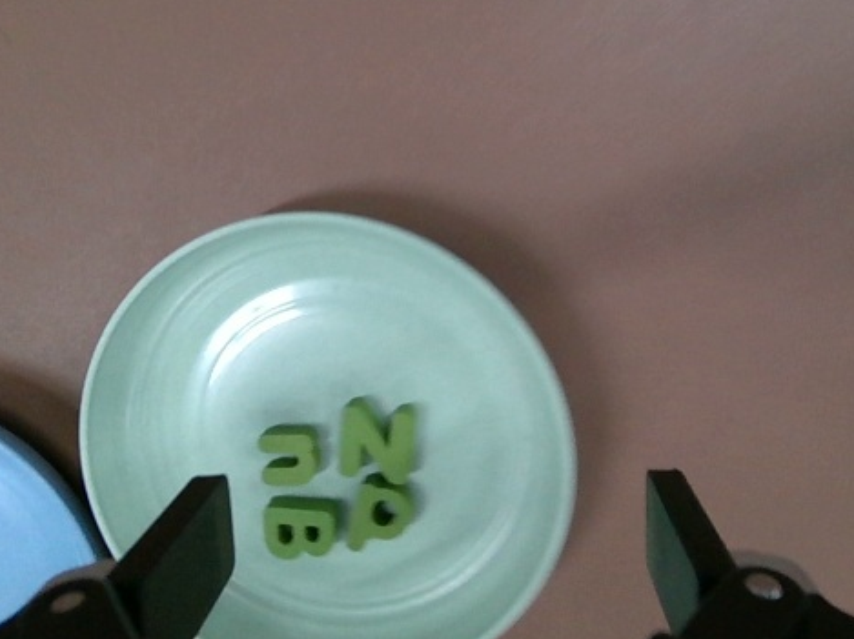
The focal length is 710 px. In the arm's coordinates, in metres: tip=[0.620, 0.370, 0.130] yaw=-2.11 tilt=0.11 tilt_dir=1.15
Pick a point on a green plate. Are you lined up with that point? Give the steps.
Green plate: pixel (465, 330)
Where the gripper would land: (488, 337)
Error right in the picture: about -0.009 m
Error up in the picture: about 0.002 m
Picture right, in the arm's axes = (cos(yaw), sin(yaw)) = (cos(-2.11), sin(-2.11)) = (-0.513, -0.858)
Picture up, in the arm's axes = (-sin(yaw), cos(yaw)) = (0.858, -0.513)
Move = error right * picture right + error up * picture up = -0.009 * (-0.513, -0.858) + 0.002 * (0.858, -0.513) = (0.006, 0.007) m
New position = tip + move = (0.620, 0.370) + (0.006, 0.007) = (0.626, 0.377) m
Length of the move = sqrt(0.006^2 + 0.007^2) = 0.009 m
Lined up (within 0.02 m)? 0.009 < 0.02, so yes
